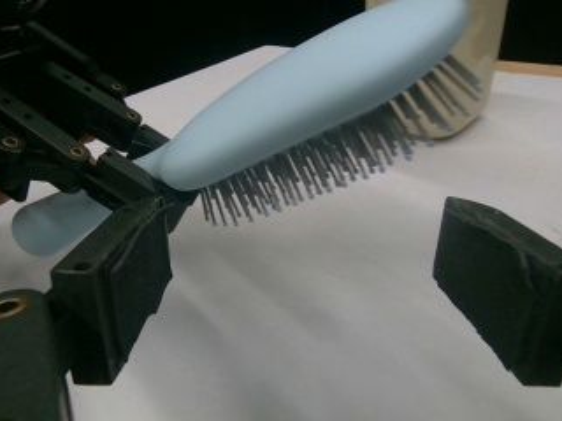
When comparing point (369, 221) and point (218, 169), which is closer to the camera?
point (218, 169)

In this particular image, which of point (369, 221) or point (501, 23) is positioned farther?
point (501, 23)

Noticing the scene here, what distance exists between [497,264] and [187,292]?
0.533 feet

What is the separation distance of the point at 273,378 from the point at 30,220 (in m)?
0.14

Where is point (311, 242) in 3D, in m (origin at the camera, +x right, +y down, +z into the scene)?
(0.018, 0.019, 0.226)

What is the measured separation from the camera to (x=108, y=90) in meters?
0.18

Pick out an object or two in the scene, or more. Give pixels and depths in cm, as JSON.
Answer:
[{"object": "hairbrush", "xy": [313, 97], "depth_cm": 11.6}]

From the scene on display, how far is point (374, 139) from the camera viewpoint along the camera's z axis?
13.4 cm

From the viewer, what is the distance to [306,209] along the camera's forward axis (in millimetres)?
253

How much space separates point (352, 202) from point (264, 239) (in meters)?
0.06

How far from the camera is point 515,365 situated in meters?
0.07

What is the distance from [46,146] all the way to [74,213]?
0.149 feet

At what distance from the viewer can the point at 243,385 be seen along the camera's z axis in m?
0.16

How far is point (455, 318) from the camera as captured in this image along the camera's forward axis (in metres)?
0.17

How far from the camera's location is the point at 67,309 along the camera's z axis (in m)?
0.06

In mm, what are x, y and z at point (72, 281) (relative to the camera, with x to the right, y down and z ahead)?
(-35, 12, 63)

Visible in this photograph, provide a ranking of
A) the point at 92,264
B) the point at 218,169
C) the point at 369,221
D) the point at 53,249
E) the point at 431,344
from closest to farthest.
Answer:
1. the point at 92,264
2. the point at 218,169
3. the point at 431,344
4. the point at 53,249
5. the point at 369,221

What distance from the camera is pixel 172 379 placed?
0.16m
